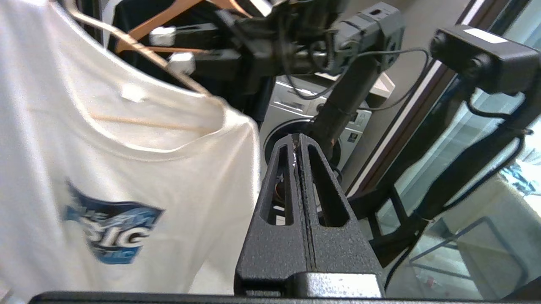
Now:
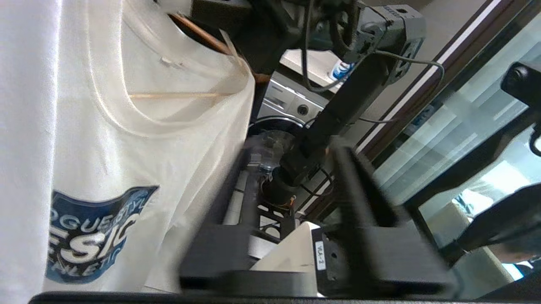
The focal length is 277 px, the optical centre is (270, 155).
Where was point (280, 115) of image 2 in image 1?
[301, 118]
